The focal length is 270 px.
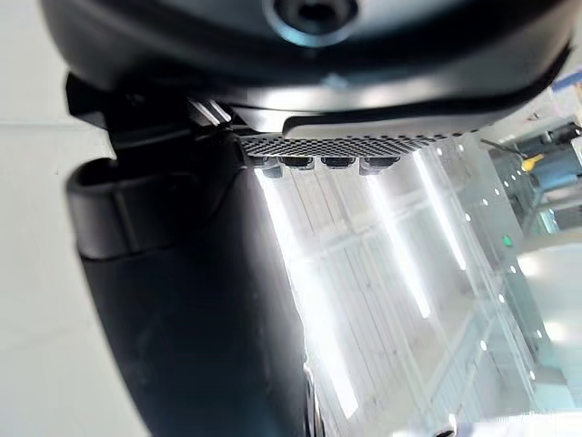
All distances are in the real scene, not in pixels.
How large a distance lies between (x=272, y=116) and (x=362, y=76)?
22mm

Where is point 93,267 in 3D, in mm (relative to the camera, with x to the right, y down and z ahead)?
(-40, 9, 54)

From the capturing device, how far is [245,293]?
0.06 m

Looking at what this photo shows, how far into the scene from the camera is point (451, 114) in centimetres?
6.1

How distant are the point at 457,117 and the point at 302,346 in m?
0.07

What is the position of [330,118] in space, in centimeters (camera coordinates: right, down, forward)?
(0.8, -2.4, 6.5)

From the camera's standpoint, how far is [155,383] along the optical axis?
0.06 m

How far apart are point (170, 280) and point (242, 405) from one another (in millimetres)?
37

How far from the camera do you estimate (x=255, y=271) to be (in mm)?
67

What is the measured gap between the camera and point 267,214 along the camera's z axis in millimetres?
75

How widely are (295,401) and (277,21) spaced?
8.9cm

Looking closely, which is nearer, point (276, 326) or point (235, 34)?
point (235, 34)

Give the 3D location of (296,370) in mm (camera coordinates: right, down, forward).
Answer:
(0, 42, 79)

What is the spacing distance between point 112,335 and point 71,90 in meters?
0.06

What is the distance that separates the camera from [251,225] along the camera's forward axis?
0.07 meters

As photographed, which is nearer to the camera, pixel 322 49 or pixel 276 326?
pixel 322 49

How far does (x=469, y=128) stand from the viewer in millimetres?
65

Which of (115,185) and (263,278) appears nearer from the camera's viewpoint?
(115,185)

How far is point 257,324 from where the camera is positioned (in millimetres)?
67

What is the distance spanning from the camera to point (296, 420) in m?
0.08

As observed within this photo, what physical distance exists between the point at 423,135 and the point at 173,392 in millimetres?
88
